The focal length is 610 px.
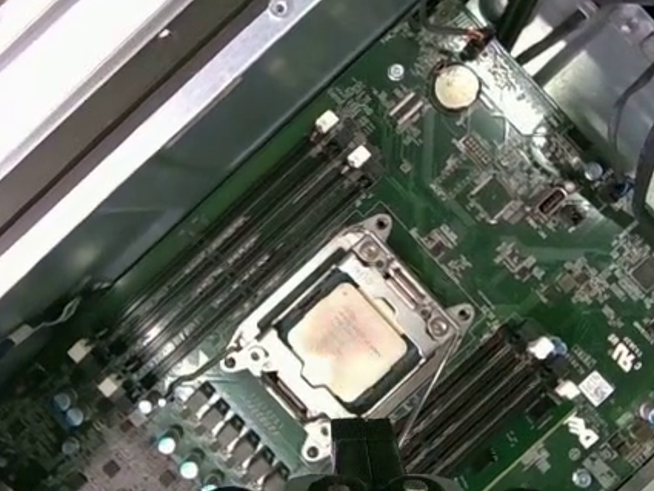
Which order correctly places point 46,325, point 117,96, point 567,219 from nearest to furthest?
point 117,96 → point 46,325 → point 567,219

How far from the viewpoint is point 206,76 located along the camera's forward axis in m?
0.129

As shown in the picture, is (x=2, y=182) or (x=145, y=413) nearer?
(x=2, y=182)

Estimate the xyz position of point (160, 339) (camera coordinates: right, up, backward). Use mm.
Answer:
(-76, -43, -283)

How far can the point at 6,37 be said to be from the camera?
0.979 feet

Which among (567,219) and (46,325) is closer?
(46,325)

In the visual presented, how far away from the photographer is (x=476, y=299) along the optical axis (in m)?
0.281

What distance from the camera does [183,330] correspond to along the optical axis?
283mm

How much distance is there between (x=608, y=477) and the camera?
28.5 cm

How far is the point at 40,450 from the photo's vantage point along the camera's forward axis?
0.947 ft

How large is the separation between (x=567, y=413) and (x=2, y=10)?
32.3 cm

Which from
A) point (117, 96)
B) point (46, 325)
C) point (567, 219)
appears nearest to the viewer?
point (117, 96)

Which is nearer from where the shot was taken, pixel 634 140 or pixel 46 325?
pixel 46 325

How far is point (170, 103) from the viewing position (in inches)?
5.08

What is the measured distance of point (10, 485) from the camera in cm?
26.6

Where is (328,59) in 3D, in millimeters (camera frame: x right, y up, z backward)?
(1, 75, -242)

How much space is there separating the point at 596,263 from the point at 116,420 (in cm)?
23.2

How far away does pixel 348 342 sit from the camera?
275 mm

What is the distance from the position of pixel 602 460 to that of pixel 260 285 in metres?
0.176

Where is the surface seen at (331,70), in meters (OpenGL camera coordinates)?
(0.002, 0.077, -0.265)

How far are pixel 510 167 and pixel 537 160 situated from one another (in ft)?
0.043

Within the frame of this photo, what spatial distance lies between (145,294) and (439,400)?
14.2 cm

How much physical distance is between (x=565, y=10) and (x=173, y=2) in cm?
19.4
